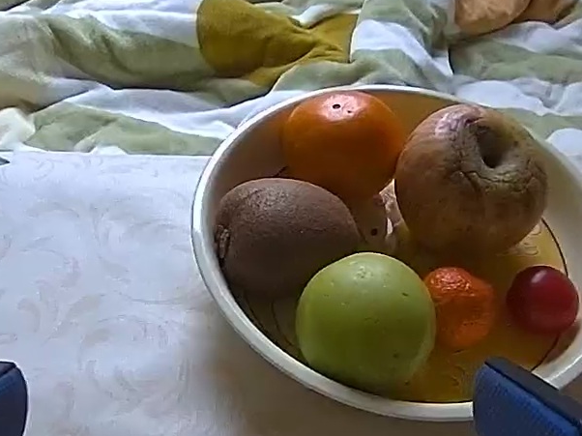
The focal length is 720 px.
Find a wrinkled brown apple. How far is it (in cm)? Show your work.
Pixel: (472, 189)
Edges: (466, 104), (473, 255)
Apparent size = √((473 − 466)² + (255 − 104)²) = 151 px
Physical size ≈ 6.7 cm
Depth = focal length × physical size ÷ apparent size = 720 × 6.7 ÷ 151 = 31.9 cm
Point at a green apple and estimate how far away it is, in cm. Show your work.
Pixel: (364, 316)
Edges: (300, 296), (432, 343)
Apparent size = √((432 − 300)² + (343 − 296)²) = 140 px
Physical size ≈ 5.2 cm
Depth = focal length × physical size ÷ apparent size = 720 × 5.2 ÷ 140 = 26.7 cm
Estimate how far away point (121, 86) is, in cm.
73.6
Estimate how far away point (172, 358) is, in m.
0.298
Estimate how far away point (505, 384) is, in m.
0.124
